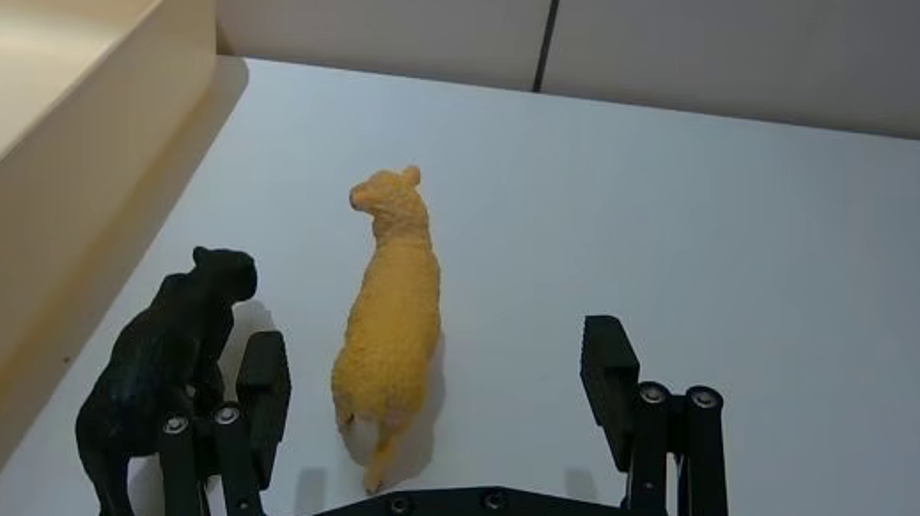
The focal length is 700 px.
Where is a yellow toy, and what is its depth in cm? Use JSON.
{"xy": [389, 304], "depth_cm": 20.7}
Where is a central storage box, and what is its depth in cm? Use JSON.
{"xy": [66, 249], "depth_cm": 24.2}
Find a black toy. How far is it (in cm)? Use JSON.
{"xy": [156, 383], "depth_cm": 18.6}
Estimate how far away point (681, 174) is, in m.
0.356
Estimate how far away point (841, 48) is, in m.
0.361
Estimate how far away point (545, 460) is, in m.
0.234
